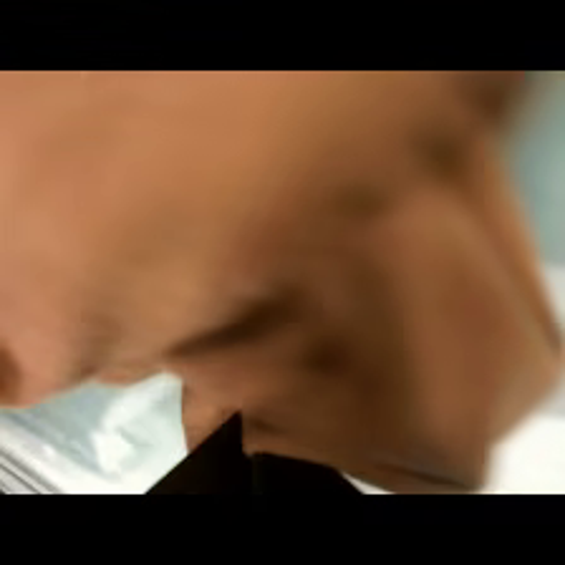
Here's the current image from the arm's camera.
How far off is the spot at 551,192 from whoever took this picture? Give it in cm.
It's 11.3 centimetres away.
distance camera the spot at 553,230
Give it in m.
0.117 metres or so.
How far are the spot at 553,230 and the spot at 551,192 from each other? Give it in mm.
Looks like 8 millimetres.
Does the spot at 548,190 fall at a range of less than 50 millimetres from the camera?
no
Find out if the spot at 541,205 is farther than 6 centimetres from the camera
yes
